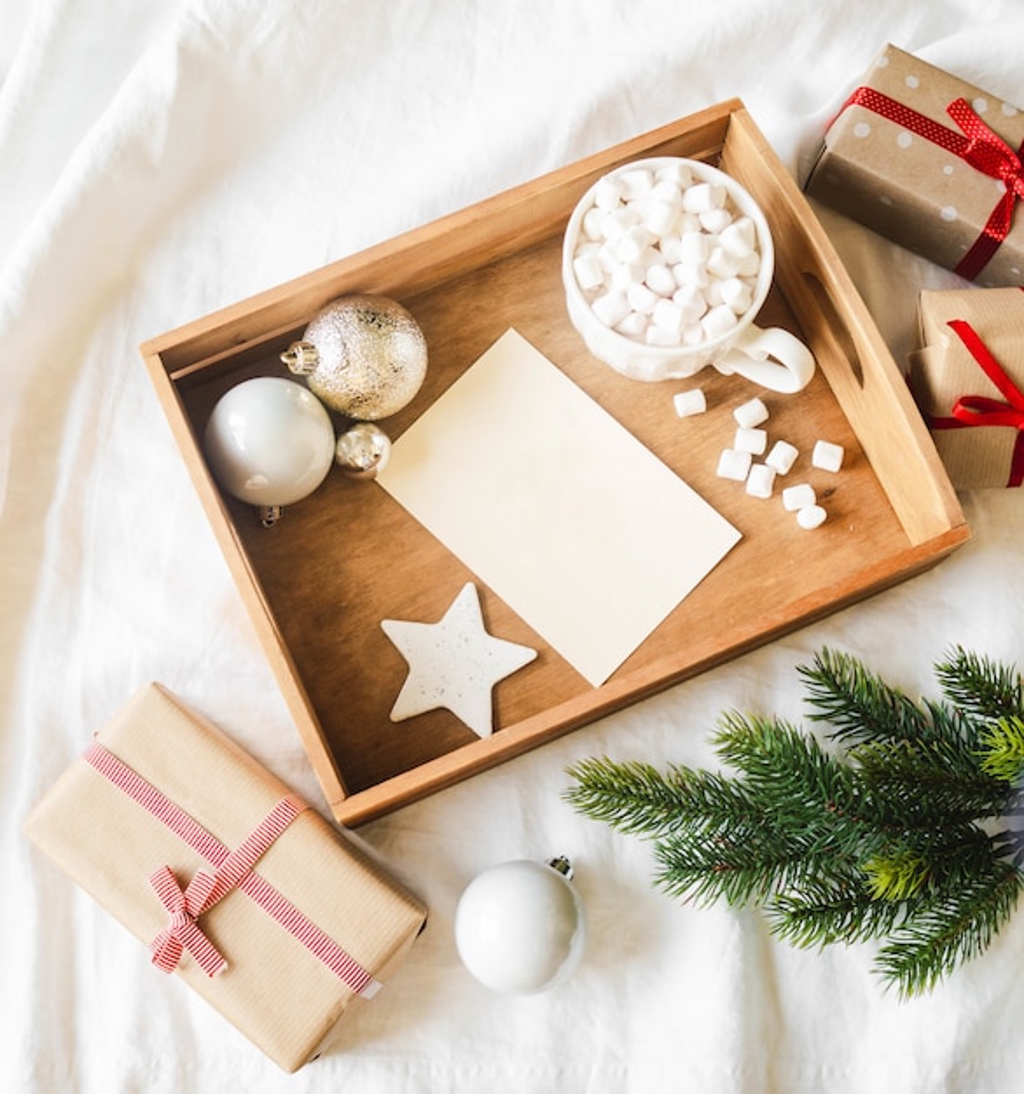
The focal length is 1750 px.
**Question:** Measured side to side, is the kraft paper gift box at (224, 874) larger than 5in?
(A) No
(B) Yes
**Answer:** A

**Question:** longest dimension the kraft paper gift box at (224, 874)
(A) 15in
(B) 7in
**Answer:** B

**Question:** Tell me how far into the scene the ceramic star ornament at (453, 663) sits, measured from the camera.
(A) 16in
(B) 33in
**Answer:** B

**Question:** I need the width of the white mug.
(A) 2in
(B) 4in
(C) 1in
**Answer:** B

